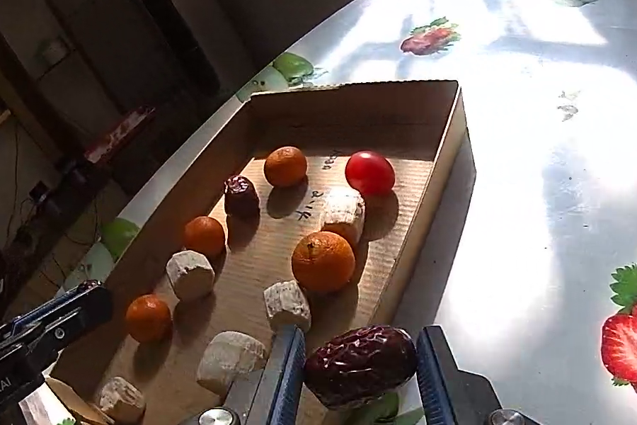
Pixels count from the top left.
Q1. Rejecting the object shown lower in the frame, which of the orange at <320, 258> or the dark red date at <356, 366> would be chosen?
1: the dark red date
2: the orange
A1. 2

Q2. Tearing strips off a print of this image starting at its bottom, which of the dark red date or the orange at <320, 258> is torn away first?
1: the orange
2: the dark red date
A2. 2

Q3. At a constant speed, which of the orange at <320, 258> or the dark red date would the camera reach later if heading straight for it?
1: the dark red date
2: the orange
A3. 2

